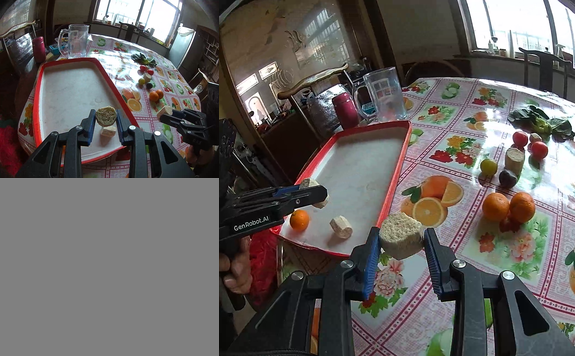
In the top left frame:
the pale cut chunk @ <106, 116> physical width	2.7 centimeters.
